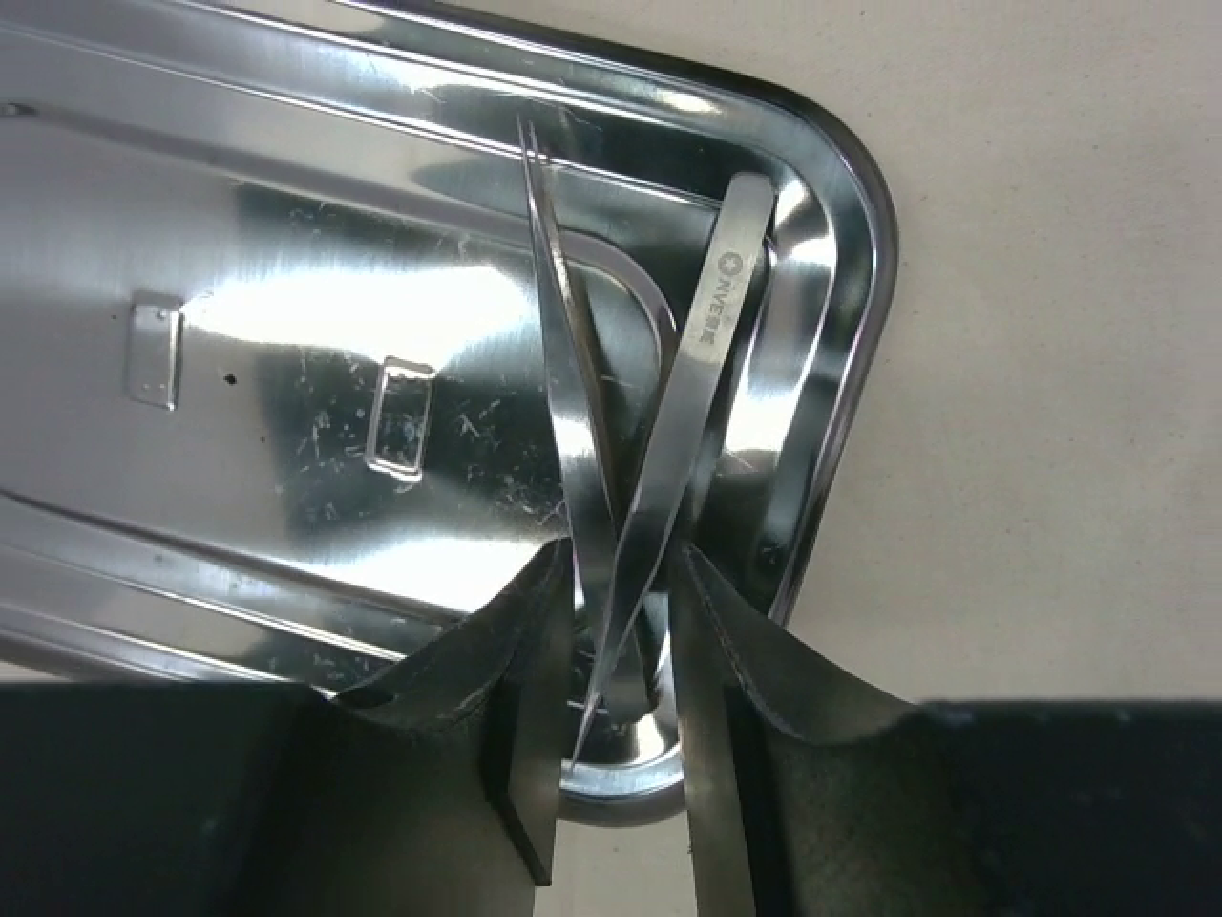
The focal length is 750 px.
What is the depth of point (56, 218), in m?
0.16
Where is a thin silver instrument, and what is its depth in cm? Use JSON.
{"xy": [745, 218], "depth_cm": 14.6}
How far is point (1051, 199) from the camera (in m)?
0.14
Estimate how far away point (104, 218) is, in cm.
16.1
